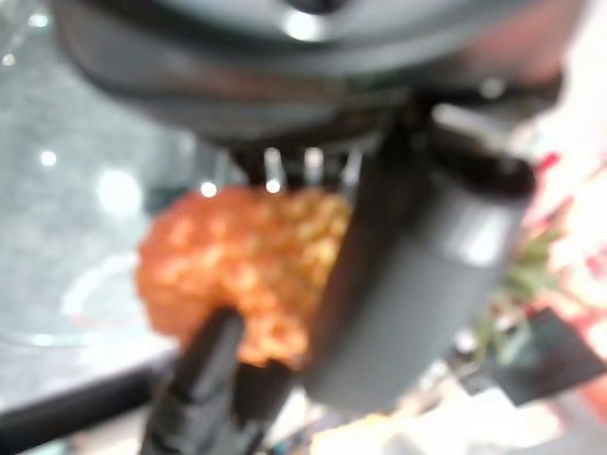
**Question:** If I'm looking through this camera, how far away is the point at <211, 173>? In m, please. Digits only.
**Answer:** 0.361

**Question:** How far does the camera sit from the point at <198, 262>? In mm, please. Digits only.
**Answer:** 117

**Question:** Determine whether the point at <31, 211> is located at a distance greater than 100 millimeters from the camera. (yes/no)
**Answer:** Yes.

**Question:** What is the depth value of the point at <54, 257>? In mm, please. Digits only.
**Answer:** 340

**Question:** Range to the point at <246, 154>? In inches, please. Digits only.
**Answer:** 4.3

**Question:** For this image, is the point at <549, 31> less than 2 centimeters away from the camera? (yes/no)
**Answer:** No.

